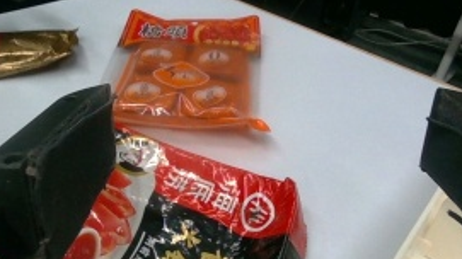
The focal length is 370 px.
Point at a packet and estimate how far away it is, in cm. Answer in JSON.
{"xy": [184, 82], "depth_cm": 39.0}
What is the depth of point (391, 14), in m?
2.21
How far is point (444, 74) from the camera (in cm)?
166.4
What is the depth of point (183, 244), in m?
0.24
